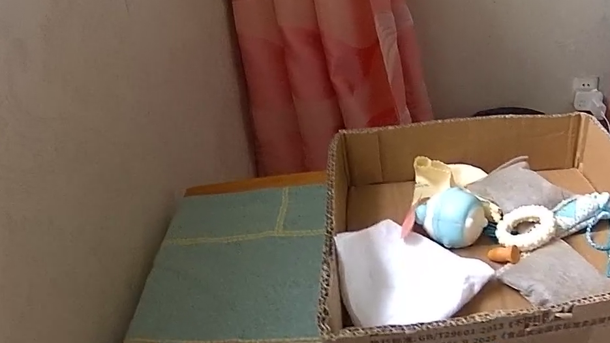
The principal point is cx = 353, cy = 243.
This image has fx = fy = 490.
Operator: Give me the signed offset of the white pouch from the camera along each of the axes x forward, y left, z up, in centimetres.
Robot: 35.5, -4.3, -3.1
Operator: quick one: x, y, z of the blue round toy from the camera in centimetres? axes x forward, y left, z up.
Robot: 36.3, -7.9, 1.5
